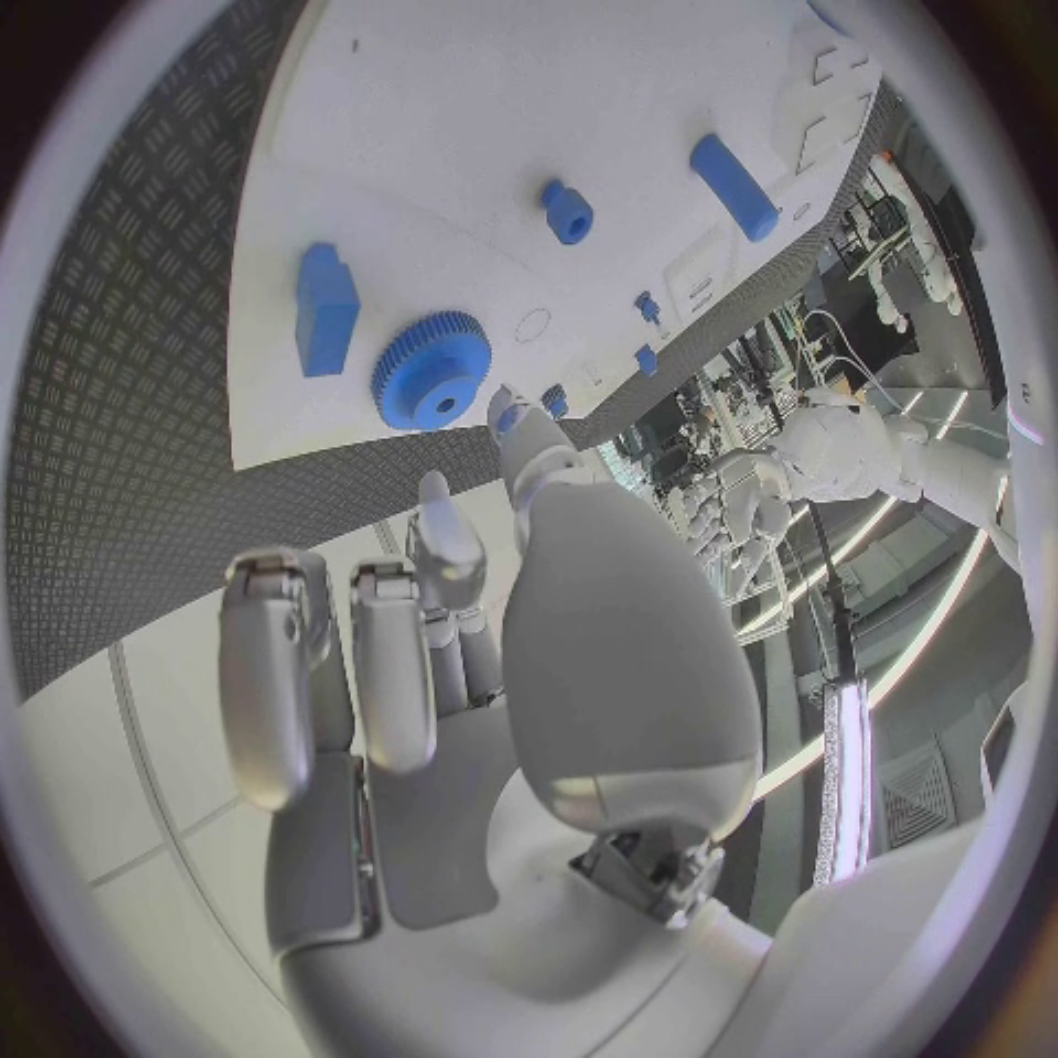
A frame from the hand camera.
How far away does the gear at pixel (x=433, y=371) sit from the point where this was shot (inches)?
Depth: 4.6in.
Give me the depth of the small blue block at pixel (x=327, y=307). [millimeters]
Estimated at 55mm.
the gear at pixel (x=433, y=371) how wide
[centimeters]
Close to 5.6cm.
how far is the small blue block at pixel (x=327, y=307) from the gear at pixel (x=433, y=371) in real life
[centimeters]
6.3cm or so.
